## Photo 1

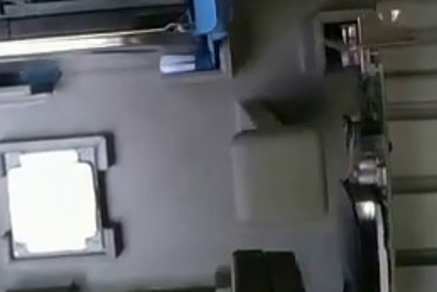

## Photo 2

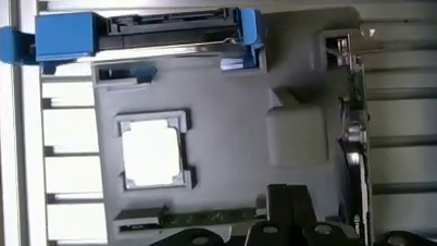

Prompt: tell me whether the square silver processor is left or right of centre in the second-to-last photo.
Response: left

